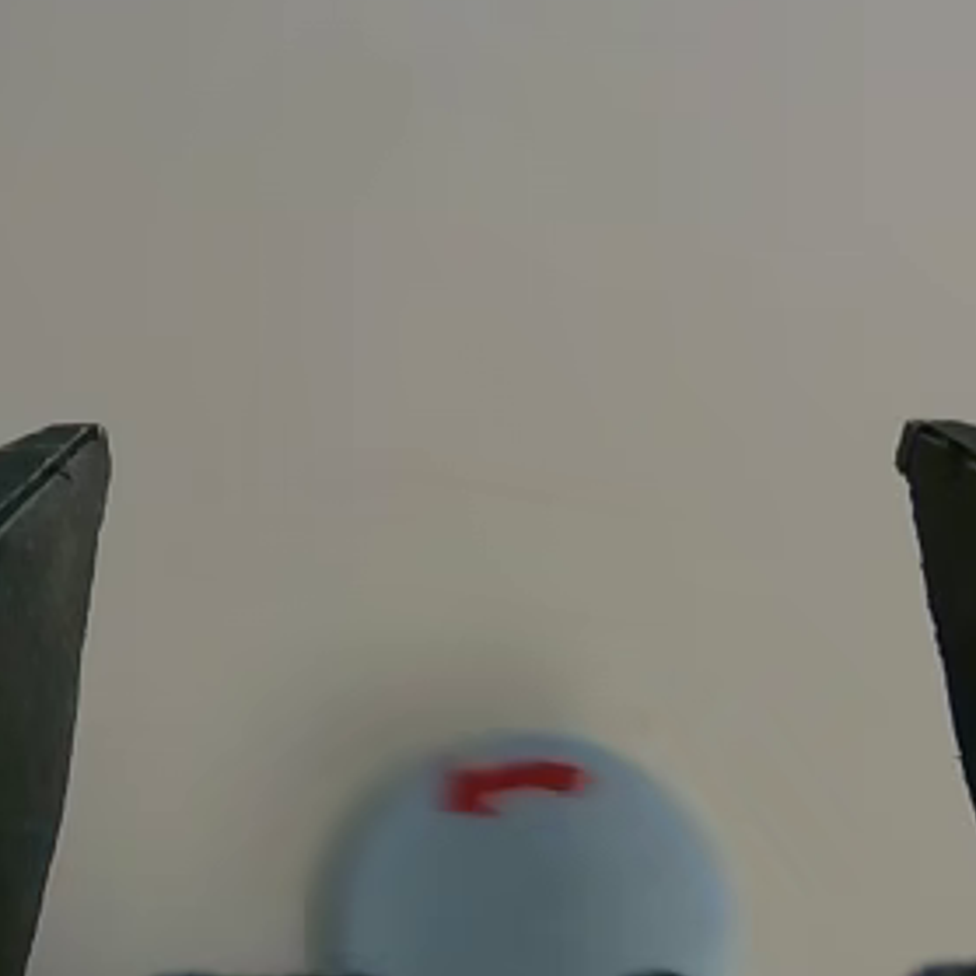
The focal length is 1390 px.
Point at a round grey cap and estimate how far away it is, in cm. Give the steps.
Location: (526, 872)
Endpoints: (320, 886), (725, 886)
Apparent size = 725 - 320 = 405 px
Real size ~ 5.0 cm
Depth = focal length * real size / apparent size = 1390 * 5.0 / 405 = 17.2 cm
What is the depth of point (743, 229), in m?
0.251
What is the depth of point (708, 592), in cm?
19.8
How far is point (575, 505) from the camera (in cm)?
21.0
